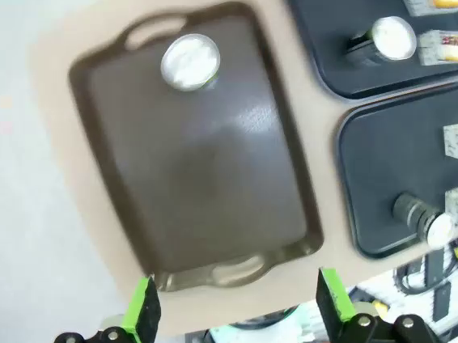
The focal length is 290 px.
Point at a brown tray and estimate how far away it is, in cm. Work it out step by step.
Location: (204, 170)
Opposite edges: (105, 182), (291, 117)
Span in the image = sqrt((291 - 105)^2 + (182 - 117)^2) = 197 px
True span: about 28.4 cm
Depth = focal length * true span / span in the image = 290 * 28.4 / 197 = 41.8 cm
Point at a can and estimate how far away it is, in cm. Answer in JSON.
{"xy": [389, 40], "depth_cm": 26.1}
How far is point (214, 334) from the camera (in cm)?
66.2
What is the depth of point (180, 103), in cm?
39.0
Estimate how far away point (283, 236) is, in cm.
45.0
